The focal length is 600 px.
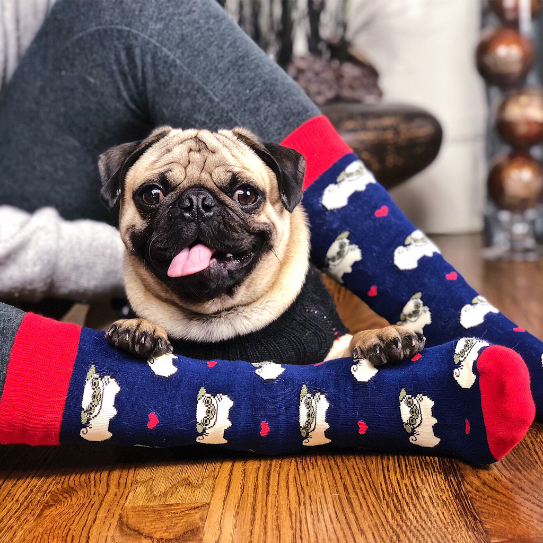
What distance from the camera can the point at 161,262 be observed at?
89 centimetres

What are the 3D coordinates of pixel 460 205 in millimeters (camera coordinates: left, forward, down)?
(-917, 2924, -321)

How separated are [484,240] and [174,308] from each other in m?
2.09

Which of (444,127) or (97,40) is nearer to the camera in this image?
(97,40)

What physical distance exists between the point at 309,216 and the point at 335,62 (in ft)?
5.55

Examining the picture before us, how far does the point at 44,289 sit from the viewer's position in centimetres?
116

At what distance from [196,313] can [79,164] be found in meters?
0.45

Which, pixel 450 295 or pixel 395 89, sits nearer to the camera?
pixel 450 295

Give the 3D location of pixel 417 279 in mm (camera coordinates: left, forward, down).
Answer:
(-242, 1000, 14)

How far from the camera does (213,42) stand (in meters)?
1.05

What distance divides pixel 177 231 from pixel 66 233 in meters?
0.41

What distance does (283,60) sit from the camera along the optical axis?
2.49 metres

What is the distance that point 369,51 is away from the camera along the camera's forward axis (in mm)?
2904

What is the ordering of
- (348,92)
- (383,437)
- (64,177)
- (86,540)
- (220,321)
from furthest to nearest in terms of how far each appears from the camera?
(348,92)
(64,177)
(220,321)
(383,437)
(86,540)

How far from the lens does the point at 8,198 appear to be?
1.21 m

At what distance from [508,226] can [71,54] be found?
192 centimetres

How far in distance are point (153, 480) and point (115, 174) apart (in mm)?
450

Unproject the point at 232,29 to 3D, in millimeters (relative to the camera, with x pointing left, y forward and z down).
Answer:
(70, 1076, -434)

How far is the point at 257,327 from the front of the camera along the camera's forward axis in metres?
0.94

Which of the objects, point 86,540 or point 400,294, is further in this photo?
point 400,294

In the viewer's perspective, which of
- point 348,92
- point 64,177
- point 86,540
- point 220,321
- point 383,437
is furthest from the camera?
point 348,92

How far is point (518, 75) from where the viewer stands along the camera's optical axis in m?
2.30

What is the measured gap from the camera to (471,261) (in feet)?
7.49
